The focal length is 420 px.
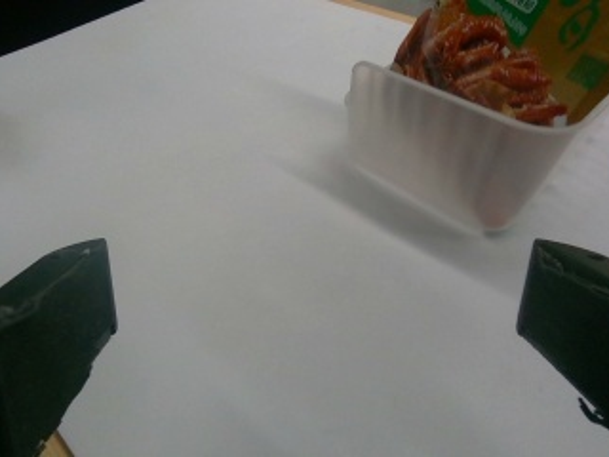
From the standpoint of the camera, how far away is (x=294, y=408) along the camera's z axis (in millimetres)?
213

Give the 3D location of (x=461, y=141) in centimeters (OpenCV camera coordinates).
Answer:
(8.7, -4.8, 23.5)

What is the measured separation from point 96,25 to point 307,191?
39.4 cm

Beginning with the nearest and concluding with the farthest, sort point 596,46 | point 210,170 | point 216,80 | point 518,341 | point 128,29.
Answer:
1. point 596,46
2. point 518,341
3. point 210,170
4. point 216,80
5. point 128,29

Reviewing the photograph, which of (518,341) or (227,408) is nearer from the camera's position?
(227,408)

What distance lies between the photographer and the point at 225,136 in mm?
357

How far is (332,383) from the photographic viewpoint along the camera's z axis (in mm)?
221

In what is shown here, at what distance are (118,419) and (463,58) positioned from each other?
0.962 ft

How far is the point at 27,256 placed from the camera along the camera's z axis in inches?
10.83

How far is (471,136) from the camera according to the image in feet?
0.748

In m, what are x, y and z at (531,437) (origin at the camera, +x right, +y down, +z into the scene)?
(0.109, 0.100, 0.205)

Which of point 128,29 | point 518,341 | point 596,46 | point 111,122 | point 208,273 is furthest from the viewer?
point 128,29

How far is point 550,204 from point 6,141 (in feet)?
1.471

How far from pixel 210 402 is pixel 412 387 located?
0.347 ft

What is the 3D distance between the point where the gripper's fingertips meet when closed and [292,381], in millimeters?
132

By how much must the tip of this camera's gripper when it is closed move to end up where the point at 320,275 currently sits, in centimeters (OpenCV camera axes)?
(0.8, 2.3, 15.1)

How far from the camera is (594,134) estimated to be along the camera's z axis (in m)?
0.350

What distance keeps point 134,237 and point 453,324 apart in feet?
0.707

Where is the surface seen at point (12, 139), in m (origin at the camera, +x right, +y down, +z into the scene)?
(-0.265, -0.080, 0.357)

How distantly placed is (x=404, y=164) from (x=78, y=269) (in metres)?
0.242

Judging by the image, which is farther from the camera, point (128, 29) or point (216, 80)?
point (128, 29)

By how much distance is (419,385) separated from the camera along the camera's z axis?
0.722 ft

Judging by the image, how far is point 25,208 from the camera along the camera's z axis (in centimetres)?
30.3

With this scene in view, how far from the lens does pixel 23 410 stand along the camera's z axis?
0.057 metres

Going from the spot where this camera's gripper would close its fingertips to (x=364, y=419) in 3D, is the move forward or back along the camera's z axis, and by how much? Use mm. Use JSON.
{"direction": "forward", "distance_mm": 96}

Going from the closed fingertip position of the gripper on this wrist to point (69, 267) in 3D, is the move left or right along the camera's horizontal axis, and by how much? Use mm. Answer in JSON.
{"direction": "left", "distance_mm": 43}

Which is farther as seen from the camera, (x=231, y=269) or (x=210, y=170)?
(x=210, y=170)
